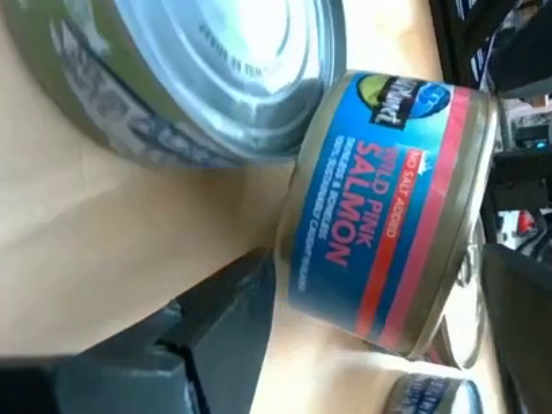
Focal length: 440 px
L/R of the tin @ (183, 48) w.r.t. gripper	left
